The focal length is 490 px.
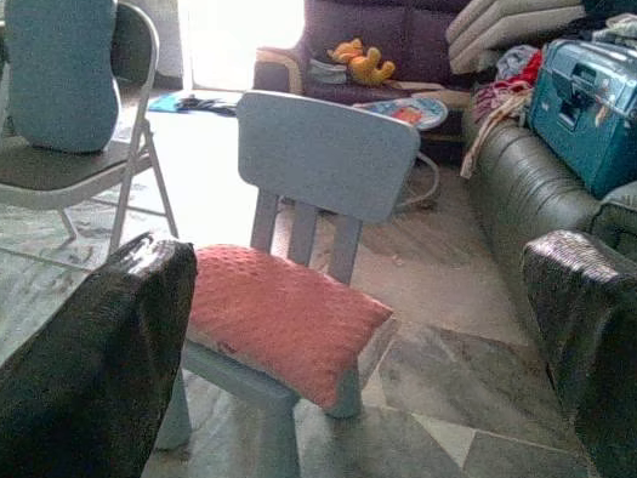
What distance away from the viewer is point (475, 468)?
0.929 metres

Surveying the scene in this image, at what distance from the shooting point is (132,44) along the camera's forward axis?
1094mm

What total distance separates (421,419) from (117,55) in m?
1.026

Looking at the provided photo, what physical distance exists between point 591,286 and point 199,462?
95.9 centimetres

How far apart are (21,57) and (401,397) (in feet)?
3.679

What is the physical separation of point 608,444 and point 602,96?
1111 millimetres

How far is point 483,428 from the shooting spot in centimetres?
100.3

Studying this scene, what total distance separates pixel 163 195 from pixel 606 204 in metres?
0.976

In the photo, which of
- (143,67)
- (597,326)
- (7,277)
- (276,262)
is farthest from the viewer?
(7,277)

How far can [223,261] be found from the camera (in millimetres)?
841

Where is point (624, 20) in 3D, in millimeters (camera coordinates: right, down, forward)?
(761, -545, 1199)

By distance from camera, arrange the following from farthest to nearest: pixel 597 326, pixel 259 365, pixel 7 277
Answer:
1. pixel 7 277
2. pixel 259 365
3. pixel 597 326

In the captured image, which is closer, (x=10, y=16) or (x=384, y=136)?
(x=384, y=136)

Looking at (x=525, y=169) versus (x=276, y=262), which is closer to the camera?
(x=276, y=262)

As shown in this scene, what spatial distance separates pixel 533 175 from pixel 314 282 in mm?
661

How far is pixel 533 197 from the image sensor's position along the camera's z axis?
3.657 ft

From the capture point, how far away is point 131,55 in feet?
3.598

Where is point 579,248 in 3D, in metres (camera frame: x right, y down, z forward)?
(0.048, 0.002, 0.090)

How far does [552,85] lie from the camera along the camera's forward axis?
1.232 metres

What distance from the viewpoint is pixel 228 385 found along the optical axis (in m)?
0.741

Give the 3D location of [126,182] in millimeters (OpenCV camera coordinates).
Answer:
(-427, -126, 1102)

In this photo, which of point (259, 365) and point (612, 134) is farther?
point (612, 134)

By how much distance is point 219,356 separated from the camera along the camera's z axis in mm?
748
